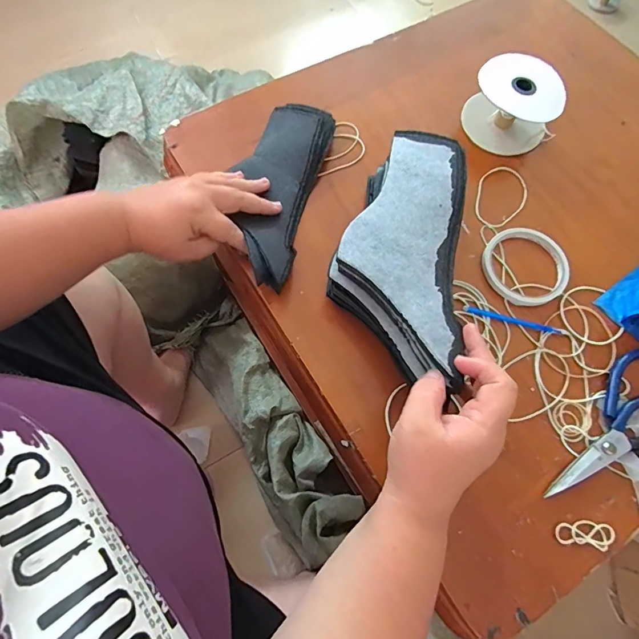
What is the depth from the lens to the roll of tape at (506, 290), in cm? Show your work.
Edges: (481, 268), (570, 268)
Real size across the line of sight ~ 9.5 cm
Size in pixels = 570 - 481 = 89 px
Focal length ~ 410 px
Distance from the camera = focal length * real size / size in pixels = 410 * 9.5 / 89 = 43.8 cm
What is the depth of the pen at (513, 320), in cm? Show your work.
Edges: (463, 308), (564, 333)
Real size across the line of sight ~ 10.7 cm
Size in pixels = sqrt((564 - 463)**2 + (333 - 308)**2) = 104 px
Distance from the camera = focal length * real size / size in pixels = 410 * 10.7 / 104 = 42.2 cm
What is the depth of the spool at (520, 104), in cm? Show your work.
Edges: (462, 107), (565, 107)
Real size across the line of sight ~ 12.3 cm
Size in pixels = 565 - 462 = 103 px
Distance from the camera = focal length * real size / size in pixels = 410 * 12.3 / 103 = 49.0 cm
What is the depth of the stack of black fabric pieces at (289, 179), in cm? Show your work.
Edges: (312, 106), (257, 283)
Real size across the line of sight ~ 20.2 cm
Size in pixels = sqrt((312 - 257)**2 + (283 - 106)**2) = 185 px
Distance from the camera = focal length * real size / size in pixels = 410 * 20.2 / 185 = 44.8 cm
